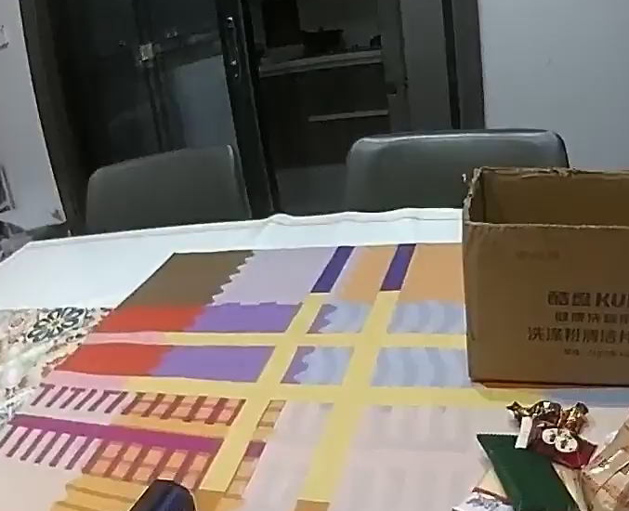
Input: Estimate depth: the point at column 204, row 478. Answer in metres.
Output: Roughly 0.430 m from the viewpoint.
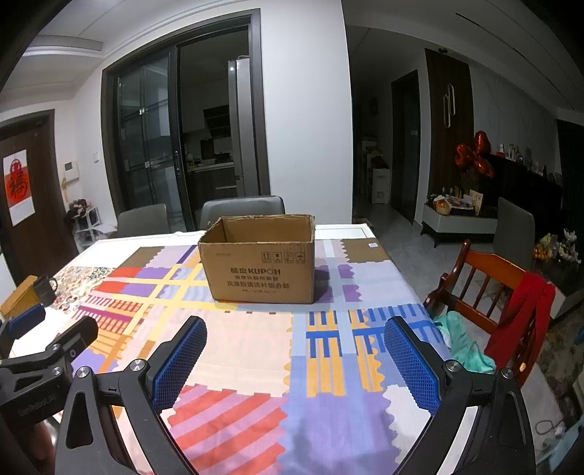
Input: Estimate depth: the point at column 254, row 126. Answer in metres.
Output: Roughly 1.384 m from the viewpoint.
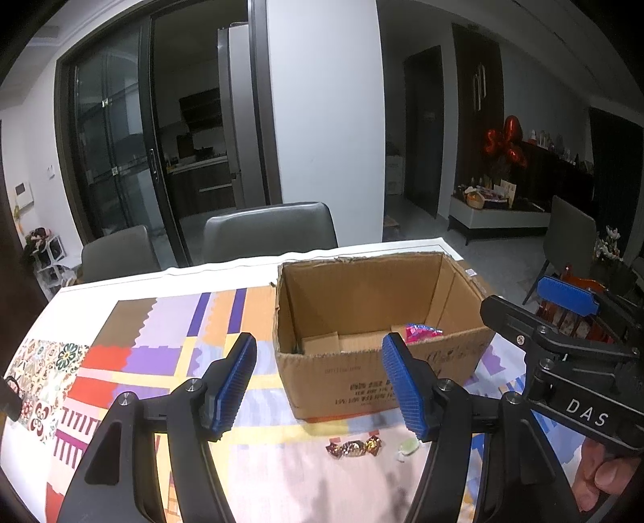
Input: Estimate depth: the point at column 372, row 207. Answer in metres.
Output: Roughly 1.401 m from the viewpoint.
